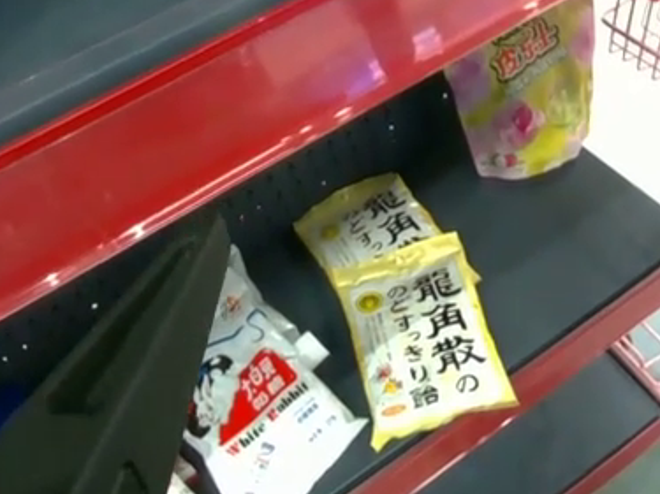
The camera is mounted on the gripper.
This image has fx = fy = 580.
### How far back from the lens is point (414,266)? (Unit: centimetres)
Its depth is about 58.2 centimetres.

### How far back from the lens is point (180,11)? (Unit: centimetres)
Its depth is about 18.6 centimetres.

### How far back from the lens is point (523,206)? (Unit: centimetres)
Its depth is about 61.4 centimetres.

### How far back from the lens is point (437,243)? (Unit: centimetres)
Its depth is about 59.1 centimetres.

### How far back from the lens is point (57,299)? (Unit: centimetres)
Its depth is about 60.1 centimetres.

